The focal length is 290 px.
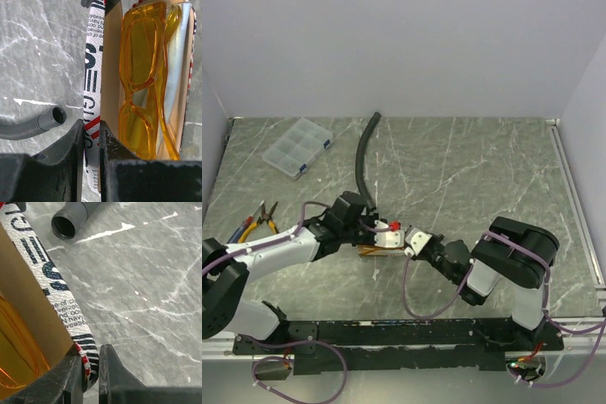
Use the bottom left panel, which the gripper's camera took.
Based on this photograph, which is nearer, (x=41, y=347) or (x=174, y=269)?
(x=41, y=347)

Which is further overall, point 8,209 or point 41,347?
point 41,347

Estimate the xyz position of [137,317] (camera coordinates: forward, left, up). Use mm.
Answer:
(261, -33, -13)

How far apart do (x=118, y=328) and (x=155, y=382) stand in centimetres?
5.4

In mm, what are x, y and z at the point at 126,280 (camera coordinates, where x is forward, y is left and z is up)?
(281, -25, 22)

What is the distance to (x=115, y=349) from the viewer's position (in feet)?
0.752

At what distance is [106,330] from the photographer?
235 millimetres

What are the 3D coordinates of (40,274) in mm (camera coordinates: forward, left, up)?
(126, 26, 12)

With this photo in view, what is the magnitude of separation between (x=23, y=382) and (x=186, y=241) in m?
0.308

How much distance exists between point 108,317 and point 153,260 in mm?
112

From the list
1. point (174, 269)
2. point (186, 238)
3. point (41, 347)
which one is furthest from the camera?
point (186, 238)

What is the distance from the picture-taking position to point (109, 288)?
10.30 inches

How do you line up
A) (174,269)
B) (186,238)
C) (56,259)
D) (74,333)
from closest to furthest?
(74,333), (56,259), (174,269), (186,238)

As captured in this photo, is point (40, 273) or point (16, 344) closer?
point (40, 273)

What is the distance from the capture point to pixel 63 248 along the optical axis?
25.7 centimetres

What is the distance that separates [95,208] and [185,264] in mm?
134

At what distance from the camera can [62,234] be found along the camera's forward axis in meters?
0.260

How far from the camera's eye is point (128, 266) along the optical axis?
0.293 m

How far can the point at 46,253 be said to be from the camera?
13.1cm

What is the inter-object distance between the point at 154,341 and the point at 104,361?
0.151m

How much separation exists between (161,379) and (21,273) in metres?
0.157

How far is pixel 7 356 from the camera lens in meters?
0.156

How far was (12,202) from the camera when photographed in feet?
0.450
